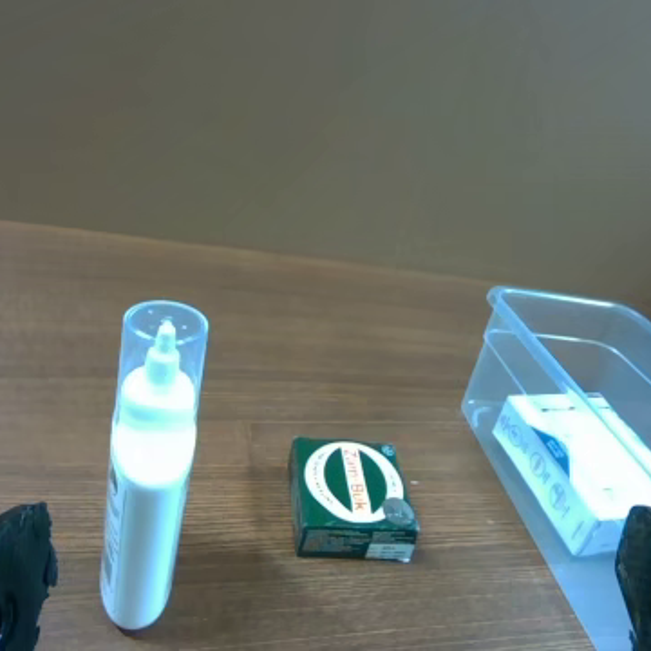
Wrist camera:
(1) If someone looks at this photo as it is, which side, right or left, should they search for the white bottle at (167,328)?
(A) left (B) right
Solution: (A)
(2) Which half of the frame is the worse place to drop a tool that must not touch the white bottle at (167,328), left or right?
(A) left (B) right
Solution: (A)
